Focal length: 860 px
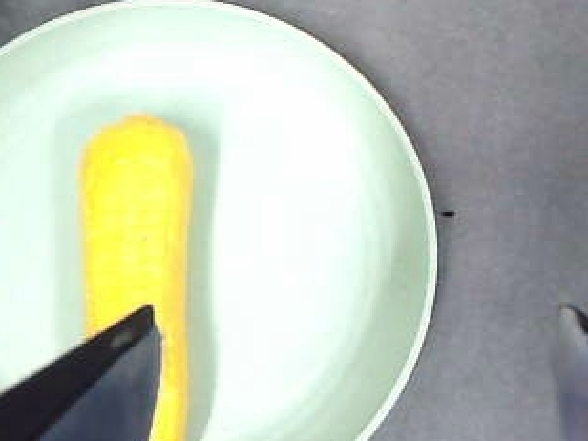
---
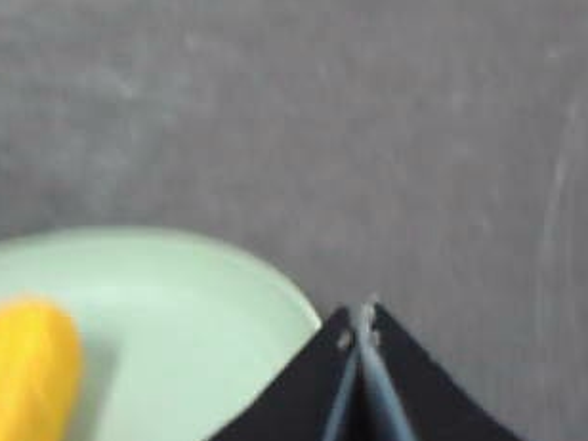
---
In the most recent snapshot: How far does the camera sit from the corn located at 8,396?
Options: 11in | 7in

11in

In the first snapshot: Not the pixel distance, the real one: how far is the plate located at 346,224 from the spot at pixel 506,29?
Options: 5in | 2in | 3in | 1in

5in

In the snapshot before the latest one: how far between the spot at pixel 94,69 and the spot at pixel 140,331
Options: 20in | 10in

10in

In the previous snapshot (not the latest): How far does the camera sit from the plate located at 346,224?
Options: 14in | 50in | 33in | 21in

14in

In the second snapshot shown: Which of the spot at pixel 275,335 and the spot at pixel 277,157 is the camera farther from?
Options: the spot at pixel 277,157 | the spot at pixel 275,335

the spot at pixel 277,157

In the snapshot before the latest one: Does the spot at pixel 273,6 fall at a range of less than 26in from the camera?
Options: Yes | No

Yes

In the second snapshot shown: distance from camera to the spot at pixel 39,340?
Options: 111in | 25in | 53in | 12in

12in

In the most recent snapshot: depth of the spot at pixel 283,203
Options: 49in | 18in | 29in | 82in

18in

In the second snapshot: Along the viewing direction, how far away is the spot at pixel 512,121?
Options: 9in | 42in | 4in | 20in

20in

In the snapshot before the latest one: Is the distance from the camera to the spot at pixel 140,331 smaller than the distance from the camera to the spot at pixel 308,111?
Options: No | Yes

Yes

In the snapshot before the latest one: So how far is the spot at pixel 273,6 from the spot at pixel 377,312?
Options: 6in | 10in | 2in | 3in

6in

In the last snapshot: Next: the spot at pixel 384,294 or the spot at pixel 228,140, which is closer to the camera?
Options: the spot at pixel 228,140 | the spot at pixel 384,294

the spot at pixel 384,294

